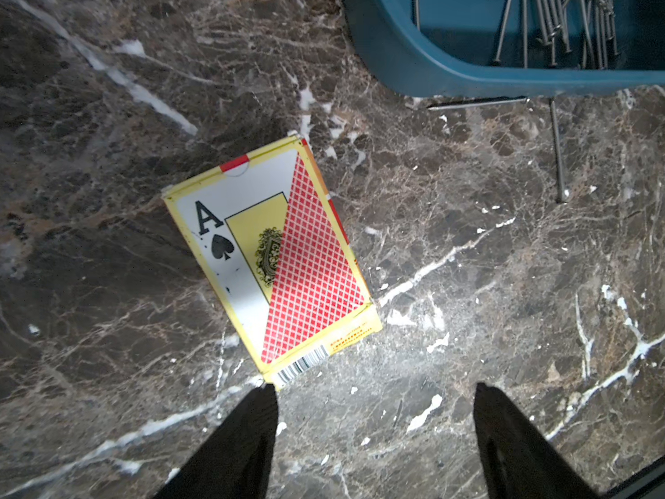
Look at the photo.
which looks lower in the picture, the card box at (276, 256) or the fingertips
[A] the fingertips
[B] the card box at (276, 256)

A

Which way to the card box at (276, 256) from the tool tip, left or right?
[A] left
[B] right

A

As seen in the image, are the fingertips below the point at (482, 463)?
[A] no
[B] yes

A

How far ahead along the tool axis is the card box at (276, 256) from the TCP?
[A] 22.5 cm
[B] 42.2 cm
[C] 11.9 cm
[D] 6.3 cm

D

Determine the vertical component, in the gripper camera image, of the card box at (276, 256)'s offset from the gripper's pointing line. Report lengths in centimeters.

up 1.1 cm

